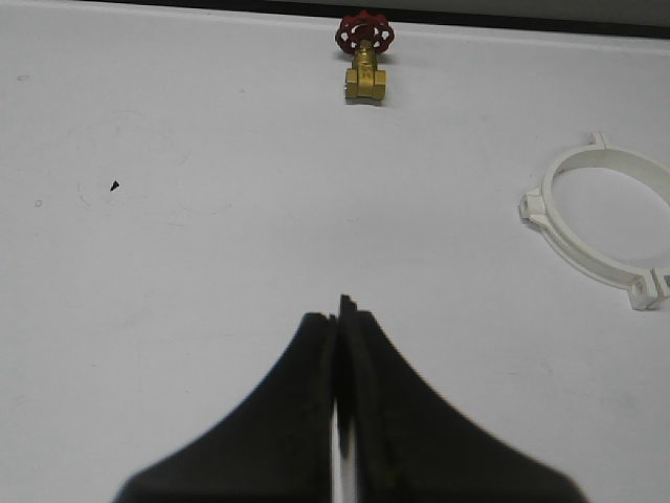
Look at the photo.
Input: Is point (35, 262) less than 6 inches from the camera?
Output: no
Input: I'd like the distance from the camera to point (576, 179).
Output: 16.6 inches
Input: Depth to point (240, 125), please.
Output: 16.9 inches
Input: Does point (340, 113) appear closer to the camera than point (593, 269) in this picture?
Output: no
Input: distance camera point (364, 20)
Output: 17.7 inches
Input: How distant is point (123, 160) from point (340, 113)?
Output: 7.1 inches
